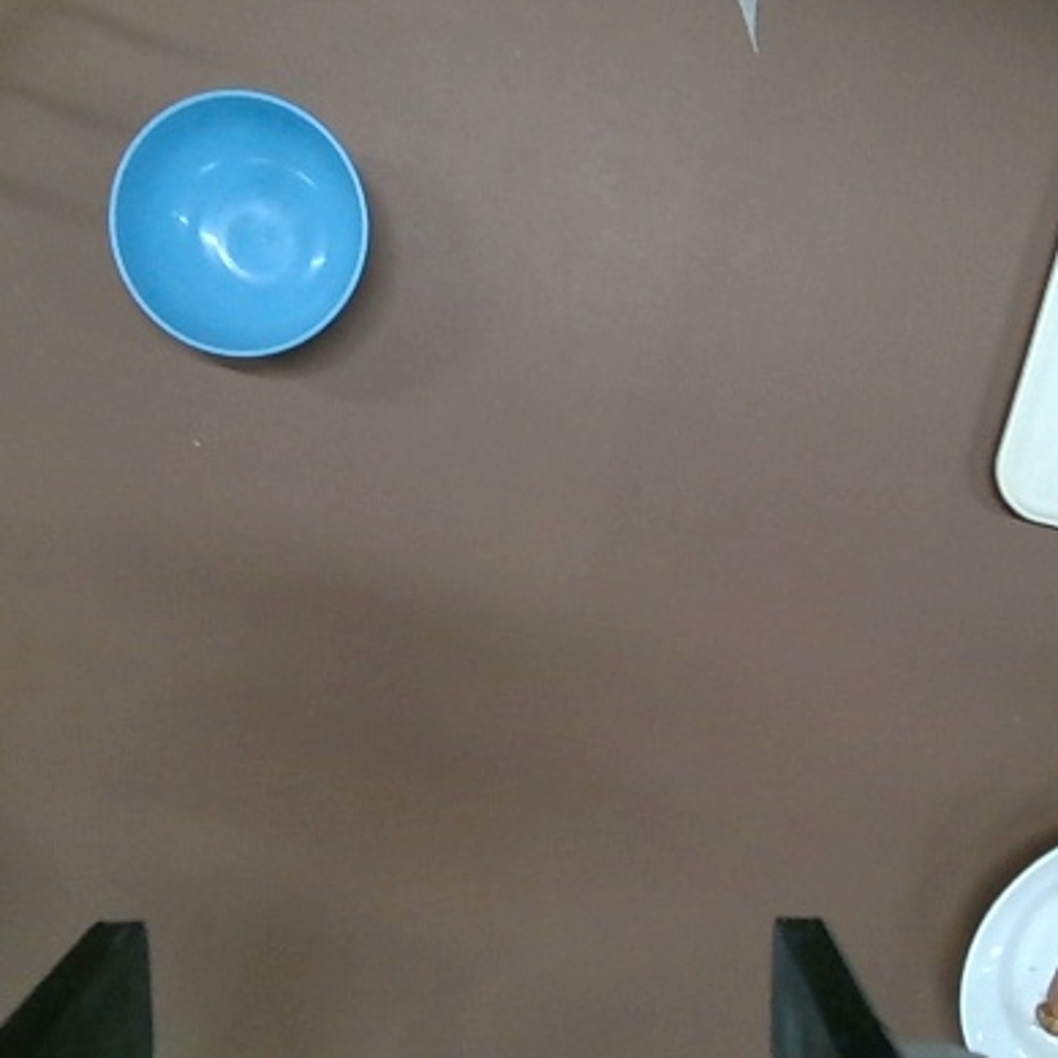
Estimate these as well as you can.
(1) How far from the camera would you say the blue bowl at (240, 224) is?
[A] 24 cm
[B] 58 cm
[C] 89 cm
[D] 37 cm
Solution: [B]
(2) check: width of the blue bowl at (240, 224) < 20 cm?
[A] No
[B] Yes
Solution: [B]
